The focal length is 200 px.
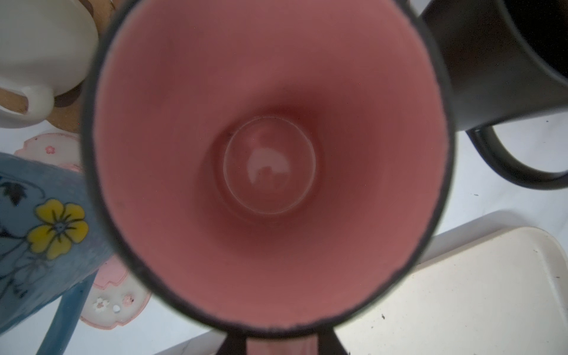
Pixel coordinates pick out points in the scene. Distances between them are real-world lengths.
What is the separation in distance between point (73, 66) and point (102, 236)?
0.12 m

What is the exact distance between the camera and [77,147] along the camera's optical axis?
166mm

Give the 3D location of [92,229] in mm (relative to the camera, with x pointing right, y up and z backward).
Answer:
(-103, -29, -109)

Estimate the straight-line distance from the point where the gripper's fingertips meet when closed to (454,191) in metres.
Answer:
0.18

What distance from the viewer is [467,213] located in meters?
0.18

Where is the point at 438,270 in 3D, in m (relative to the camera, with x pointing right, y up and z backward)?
(0.133, -0.077, -0.168)

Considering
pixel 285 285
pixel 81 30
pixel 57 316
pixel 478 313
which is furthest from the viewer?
pixel 478 313

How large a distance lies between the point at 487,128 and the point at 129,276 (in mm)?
280

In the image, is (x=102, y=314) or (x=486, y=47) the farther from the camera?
(x=102, y=314)

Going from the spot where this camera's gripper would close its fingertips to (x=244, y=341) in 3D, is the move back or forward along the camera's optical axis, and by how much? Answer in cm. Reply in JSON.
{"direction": "back", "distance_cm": 4.0}

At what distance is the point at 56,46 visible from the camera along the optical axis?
13.3 centimetres

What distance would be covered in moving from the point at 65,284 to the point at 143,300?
0.07 m

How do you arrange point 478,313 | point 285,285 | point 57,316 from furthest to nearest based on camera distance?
point 478,313, point 57,316, point 285,285

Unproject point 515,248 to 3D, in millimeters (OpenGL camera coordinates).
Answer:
(203, -62, -173)

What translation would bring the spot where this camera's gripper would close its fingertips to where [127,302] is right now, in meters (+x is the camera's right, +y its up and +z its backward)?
(-0.120, -0.045, -0.063)

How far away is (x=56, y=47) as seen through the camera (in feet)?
0.44

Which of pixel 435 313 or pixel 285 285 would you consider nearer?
pixel 285 285

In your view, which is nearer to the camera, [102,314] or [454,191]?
[102,314]

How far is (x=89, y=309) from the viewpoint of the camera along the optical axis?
0.15 meters

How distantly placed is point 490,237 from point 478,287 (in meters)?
0.04

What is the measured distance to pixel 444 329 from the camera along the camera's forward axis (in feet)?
0.54

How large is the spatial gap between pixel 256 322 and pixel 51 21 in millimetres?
201

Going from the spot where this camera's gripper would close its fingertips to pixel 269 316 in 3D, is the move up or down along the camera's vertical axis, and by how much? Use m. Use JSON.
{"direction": "up", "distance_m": 0.019}

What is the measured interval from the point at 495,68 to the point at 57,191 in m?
0.20

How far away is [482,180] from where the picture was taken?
180 mm

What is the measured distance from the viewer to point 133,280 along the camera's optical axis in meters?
0.16

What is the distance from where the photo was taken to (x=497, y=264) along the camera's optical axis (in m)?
0.17
